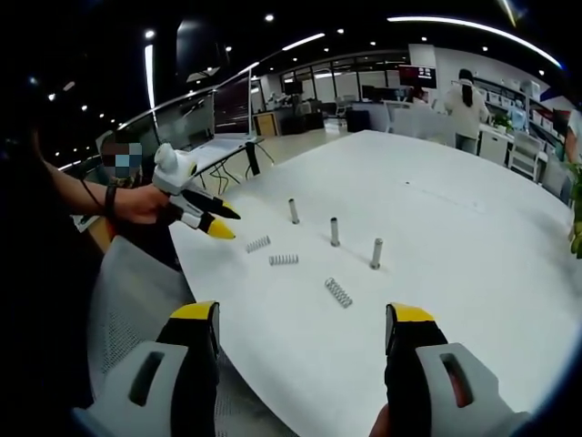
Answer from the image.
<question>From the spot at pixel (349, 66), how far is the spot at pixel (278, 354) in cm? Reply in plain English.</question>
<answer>Looks like 643.2 cm.</answer>
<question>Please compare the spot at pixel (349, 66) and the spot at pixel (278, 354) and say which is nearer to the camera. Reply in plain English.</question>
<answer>The closer one is the spot at pixel (278, 354).</answer>
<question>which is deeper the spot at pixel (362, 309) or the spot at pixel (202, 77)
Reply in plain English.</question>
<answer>It would be the spot at pixel (202, 77).</answer>
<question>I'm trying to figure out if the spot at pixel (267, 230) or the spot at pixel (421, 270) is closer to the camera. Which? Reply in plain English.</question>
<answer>It's the spot at pixel (421, 270).</answer>
